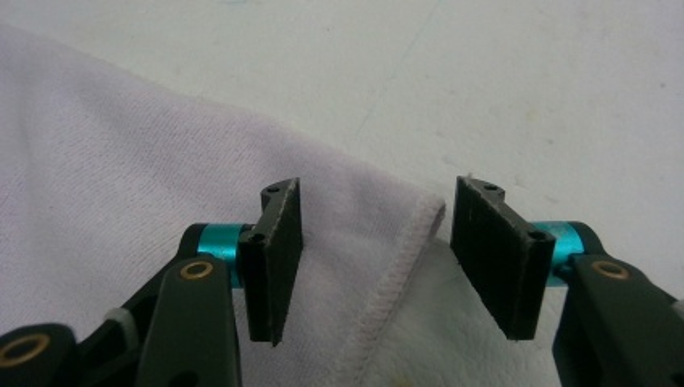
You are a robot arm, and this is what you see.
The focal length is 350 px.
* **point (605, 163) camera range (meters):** 0.12
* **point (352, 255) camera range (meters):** 0.09
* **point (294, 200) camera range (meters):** 0.09
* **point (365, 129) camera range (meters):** 0.13
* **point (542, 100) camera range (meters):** 0.13
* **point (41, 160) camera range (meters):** 0.12
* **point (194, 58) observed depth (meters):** 0.15
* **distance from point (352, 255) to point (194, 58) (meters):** 0.12
